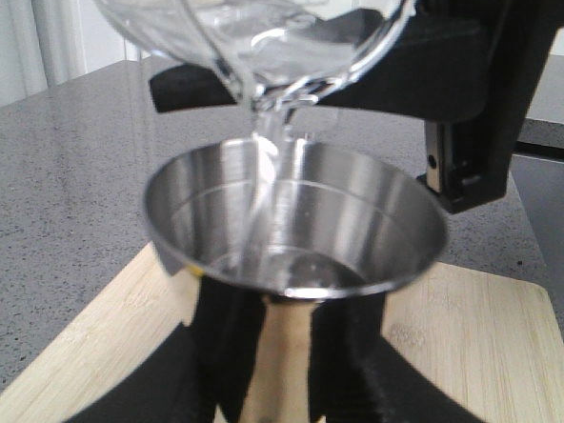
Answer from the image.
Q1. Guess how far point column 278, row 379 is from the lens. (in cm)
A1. 7.0 cm.

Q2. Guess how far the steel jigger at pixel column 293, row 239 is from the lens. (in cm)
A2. 9.8 cm.

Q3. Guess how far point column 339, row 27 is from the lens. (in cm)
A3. 8.9 cm.

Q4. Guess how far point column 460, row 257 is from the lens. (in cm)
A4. 39.2 cm.

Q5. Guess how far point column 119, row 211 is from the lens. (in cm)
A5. 41.1 cm.

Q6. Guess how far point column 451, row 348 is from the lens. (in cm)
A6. 28.1 cm.

